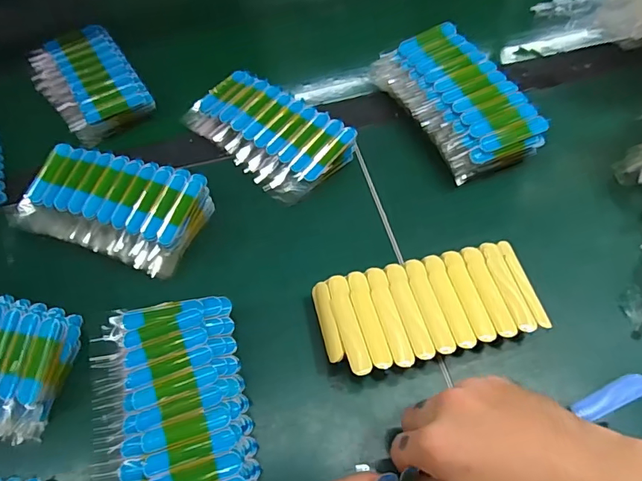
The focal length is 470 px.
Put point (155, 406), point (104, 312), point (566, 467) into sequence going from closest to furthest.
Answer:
point (566, 467), point (155, 406), point (104, 312)

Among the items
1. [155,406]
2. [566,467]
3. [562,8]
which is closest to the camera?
[566,467]

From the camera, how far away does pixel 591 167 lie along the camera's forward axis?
453 mm

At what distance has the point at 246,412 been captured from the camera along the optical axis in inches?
13.26

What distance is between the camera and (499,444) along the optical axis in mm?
236

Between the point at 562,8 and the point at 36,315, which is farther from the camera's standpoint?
the point at 562,8

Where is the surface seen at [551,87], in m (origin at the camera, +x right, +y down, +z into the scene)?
(0.237, -0.157, 0.510)

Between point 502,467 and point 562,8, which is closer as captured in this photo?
point 502,467

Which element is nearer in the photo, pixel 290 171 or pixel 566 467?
pixel 566 467

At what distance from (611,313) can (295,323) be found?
0.815 ft

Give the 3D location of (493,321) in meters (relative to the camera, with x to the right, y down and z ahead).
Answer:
(0.122, 0.058, 0.339)

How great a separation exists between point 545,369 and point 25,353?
38.7cm

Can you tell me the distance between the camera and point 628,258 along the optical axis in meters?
0.401

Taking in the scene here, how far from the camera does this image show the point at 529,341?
0.366m

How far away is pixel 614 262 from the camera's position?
1.310 ft

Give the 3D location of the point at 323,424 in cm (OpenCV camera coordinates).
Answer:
(0.1, 13.5, 33.5)

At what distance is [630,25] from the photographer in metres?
0.492

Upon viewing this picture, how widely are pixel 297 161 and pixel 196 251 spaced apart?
122mm

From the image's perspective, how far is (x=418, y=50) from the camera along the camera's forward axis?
0.469 meters

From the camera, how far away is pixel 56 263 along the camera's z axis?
0.389m

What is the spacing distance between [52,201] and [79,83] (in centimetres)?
15.6

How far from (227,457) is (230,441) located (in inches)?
0.40
